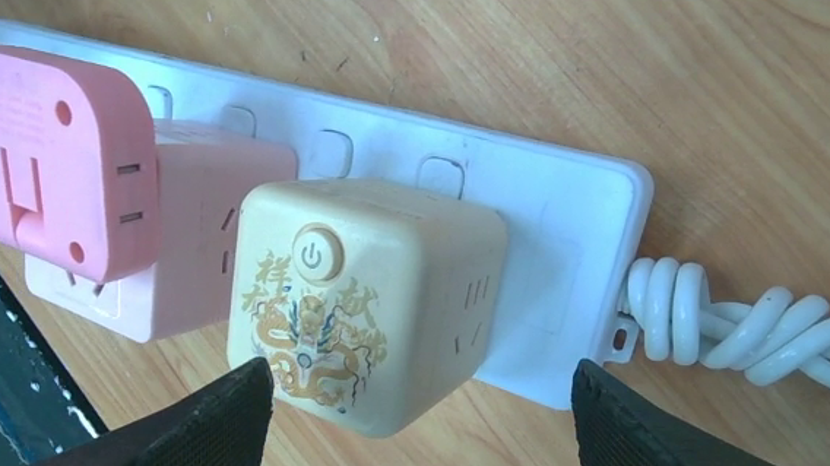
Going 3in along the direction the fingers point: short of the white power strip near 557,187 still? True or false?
false
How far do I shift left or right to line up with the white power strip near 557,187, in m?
That's 0.038m to the right.
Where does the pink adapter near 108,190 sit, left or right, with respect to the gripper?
left
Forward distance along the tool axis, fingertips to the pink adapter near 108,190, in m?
0.037m more.
